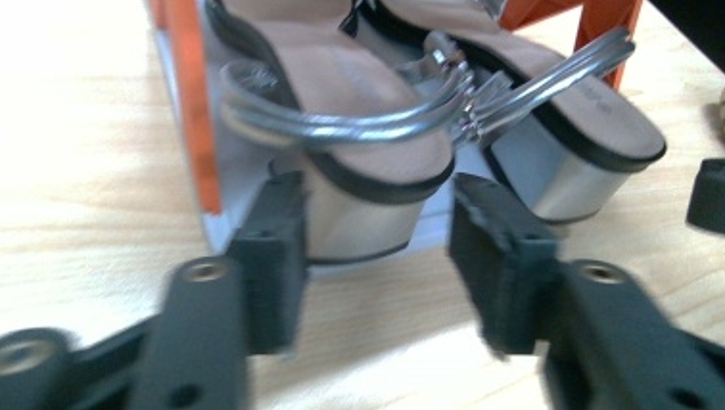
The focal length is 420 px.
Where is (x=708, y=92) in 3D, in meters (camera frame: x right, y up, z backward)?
(0.319, 0.103, -0.390)

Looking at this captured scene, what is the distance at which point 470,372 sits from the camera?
6.55 inches

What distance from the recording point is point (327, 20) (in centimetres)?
21.9

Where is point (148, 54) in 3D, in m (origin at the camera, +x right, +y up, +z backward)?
(-0.107, 0.075, -0.206)

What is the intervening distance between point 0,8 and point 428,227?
22.5 centimetres

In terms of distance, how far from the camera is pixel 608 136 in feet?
0.56

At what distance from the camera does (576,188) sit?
185 millimetres

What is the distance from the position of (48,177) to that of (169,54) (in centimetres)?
7.8

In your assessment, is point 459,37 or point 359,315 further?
point 459,37

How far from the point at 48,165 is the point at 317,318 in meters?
0.12

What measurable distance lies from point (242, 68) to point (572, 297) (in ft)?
0.38

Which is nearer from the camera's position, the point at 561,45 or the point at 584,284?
the point at 584,284

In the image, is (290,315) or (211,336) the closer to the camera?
(211,336)

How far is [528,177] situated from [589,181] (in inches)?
1.04

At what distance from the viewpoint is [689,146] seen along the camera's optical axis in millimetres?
324

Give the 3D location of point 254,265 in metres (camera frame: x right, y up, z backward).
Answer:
(-0.021, -0.012, -0.079)

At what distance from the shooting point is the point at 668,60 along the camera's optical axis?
15.82 inches

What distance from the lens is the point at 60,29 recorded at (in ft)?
0.65

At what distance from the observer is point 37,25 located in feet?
0.64

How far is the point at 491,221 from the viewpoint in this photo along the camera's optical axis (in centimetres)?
9.1

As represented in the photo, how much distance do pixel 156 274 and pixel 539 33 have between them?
34.4cm

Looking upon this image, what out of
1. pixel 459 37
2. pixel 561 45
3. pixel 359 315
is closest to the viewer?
pixel 359 315

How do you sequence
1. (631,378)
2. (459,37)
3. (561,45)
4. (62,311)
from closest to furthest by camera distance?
(631,378)
(62,311)
(459,37)
(561,45)
